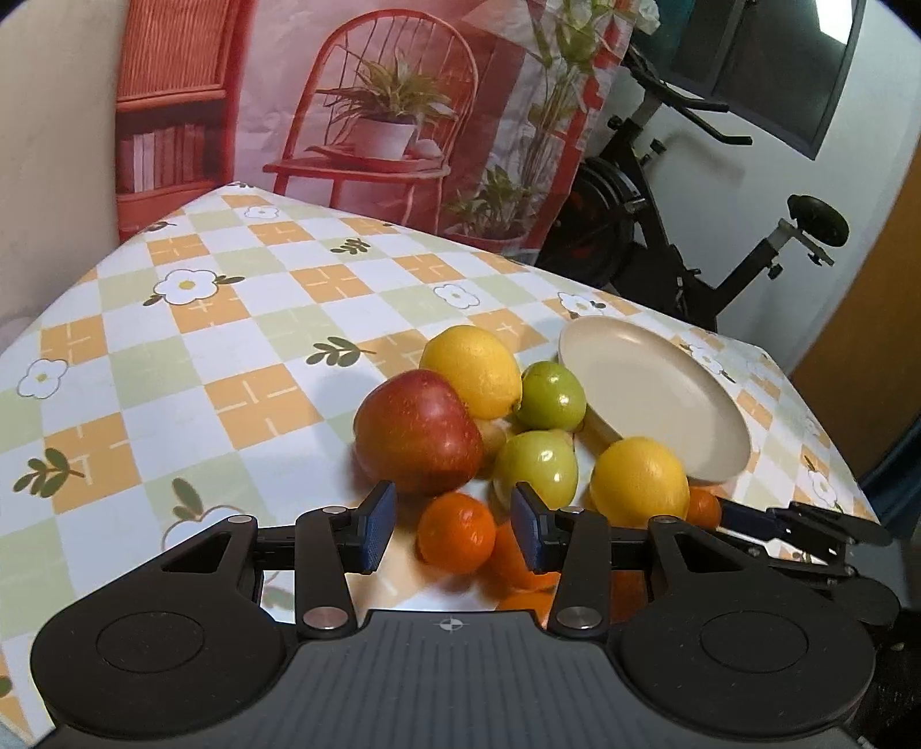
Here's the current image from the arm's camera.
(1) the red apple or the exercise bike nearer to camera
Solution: red apple
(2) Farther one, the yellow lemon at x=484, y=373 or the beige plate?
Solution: beige plate
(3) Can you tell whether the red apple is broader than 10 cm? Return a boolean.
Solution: False
